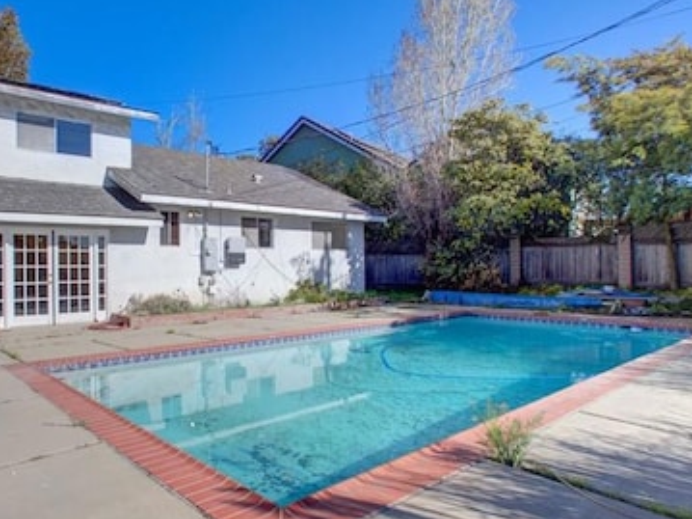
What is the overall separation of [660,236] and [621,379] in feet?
38.9

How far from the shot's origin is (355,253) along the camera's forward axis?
19.3m

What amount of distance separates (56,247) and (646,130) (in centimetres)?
1408

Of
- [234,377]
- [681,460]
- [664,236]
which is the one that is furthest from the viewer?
[664,236]

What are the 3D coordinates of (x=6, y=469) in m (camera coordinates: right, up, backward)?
(-2.63, -1.64, -3.35)

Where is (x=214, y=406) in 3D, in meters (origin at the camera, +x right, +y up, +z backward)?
(-1.89, -2.08, -6.75)

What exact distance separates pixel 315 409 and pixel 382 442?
134 cm

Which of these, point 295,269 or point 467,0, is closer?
point 295,269

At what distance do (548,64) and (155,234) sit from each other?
1419 cm

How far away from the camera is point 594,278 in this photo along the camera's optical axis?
18274 mm

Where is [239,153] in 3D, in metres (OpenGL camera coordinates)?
(-7.29, 7.04, -32.40)

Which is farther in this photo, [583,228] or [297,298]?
[583,228]

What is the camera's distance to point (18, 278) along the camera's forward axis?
10.1 m

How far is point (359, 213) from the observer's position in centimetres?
1849

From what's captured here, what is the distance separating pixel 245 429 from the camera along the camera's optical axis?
5935mm

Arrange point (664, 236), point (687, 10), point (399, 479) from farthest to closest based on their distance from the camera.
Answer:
point (664, 236) > point (687, 10) > point (399, 479)

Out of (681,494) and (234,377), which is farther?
(234,377)

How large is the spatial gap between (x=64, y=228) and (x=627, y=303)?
49.1 ft

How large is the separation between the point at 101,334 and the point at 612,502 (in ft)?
30.3

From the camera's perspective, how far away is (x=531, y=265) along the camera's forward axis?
19.2 meters

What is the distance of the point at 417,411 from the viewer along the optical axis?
22.8 feet

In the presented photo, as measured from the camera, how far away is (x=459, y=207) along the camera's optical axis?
59.6ft

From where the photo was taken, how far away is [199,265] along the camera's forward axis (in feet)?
46.0
